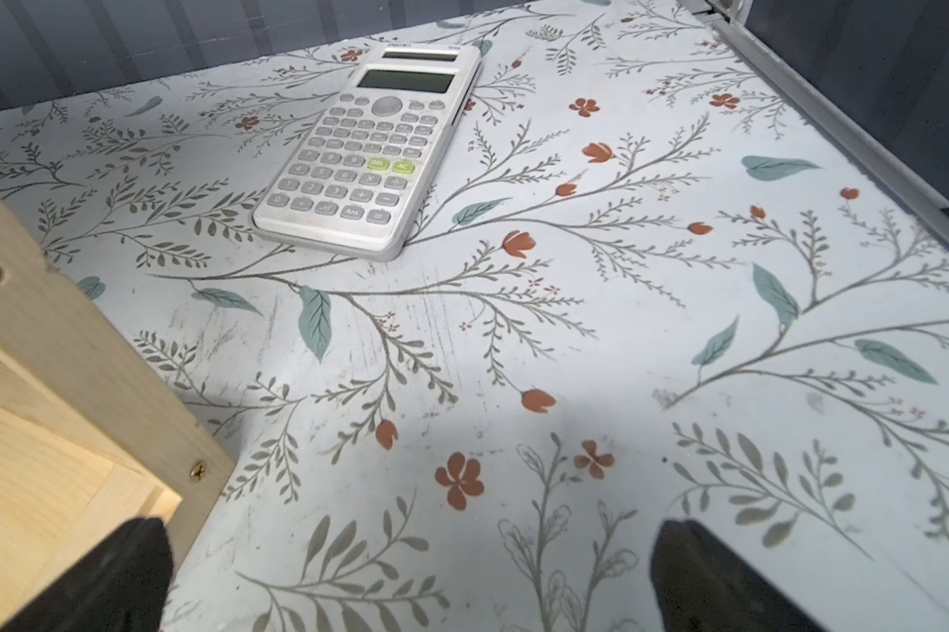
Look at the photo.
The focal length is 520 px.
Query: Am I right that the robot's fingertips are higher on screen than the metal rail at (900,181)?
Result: No.
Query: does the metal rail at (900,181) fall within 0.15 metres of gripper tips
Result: No.
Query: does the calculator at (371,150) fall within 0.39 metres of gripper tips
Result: Yes.
